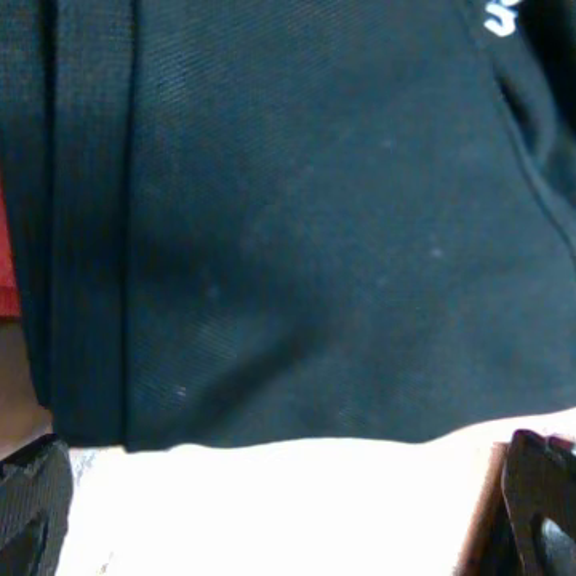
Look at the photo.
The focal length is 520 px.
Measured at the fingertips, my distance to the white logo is five inches.
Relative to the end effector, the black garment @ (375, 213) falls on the right.
